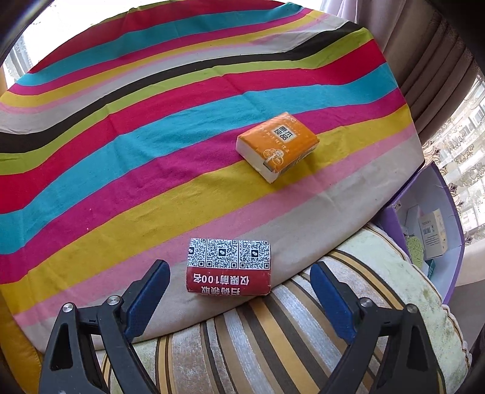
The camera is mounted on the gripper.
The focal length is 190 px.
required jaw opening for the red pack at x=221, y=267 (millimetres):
38
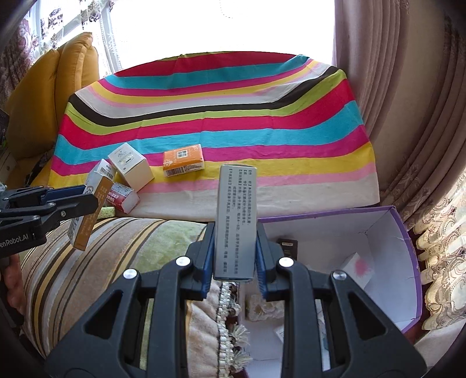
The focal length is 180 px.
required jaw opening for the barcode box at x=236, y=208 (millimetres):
23
